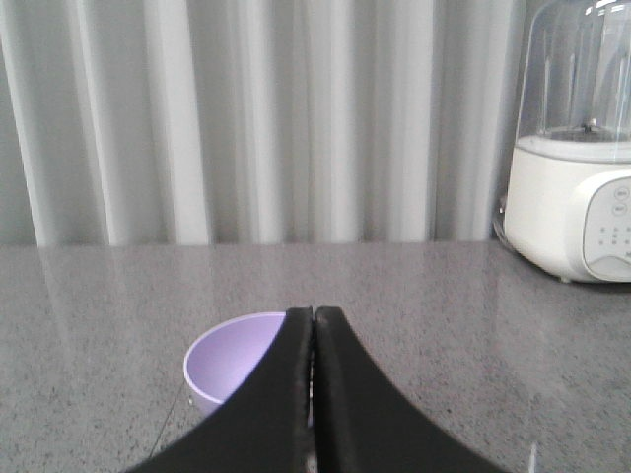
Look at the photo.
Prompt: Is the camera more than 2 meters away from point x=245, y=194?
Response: No

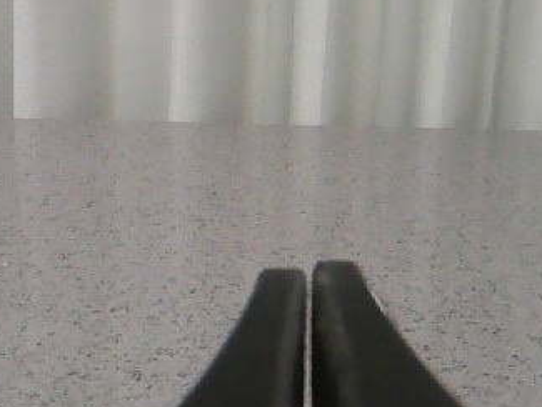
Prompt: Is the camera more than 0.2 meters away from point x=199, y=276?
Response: Yes

